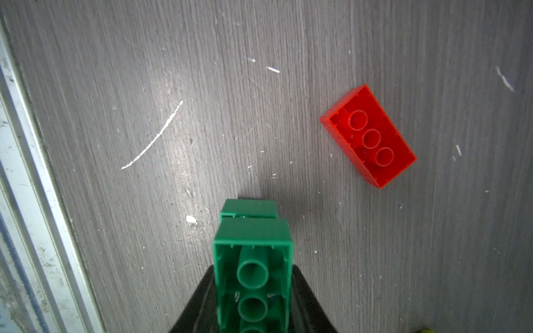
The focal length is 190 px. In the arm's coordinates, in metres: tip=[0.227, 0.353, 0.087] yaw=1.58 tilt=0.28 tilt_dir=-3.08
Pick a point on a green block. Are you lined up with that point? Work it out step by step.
Green block: pixel (252, 243)
Spot straight below the gripper: (259, 274)
Gap right in the image ≈ -0.003 m
Gap up in the image ≈ 0.027 m
Image right, in the arm's axes = (cos(yaw), sin(yaw)) = (cos(1.58), sin(1.58)) = (-0.009, 1.000)
Image up, in the arm's axes = (-sin(yaw), cos(yaw)) = (-1.000, -0.009)
Move = gap right × image right + gap up × image up = -0.003 × (-0.009, 1.000) + 0.027 × (-1.000, -0.009) = (-0.027, -0.003) m
Goal = tip + move = (0.227, 0.353) + (-0.027, -0.003) = (0.200, 0.350) m
Distance to move = √((-0.027)² + (-0.003)²) = 0.027 m
Lined up (within 0.02 m)? 0.027 ≥ 0.02, so no
